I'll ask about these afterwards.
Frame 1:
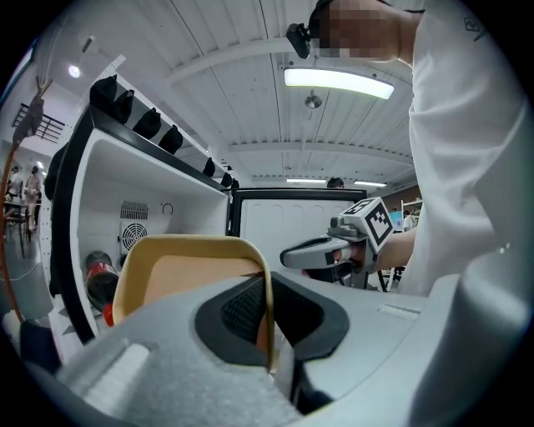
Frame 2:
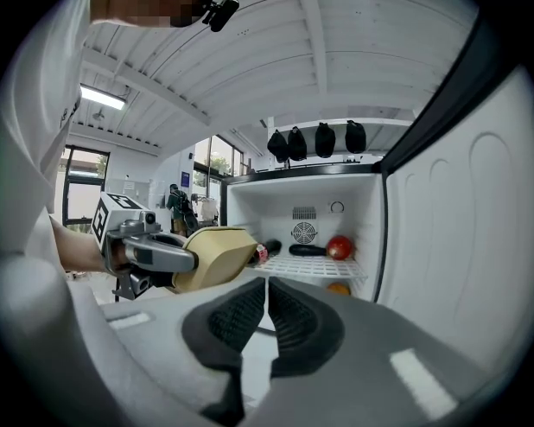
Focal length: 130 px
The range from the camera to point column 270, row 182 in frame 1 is 4.26 m.
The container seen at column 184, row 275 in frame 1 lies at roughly 0.13 m from the camera.
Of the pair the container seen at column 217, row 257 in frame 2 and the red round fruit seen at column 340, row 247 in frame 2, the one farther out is the red round fruit.
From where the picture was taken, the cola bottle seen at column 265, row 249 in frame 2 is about 0.40 m away.
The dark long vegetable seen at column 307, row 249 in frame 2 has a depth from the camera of 0.46 m.
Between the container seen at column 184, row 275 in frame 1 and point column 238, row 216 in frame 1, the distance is 0.27 m.
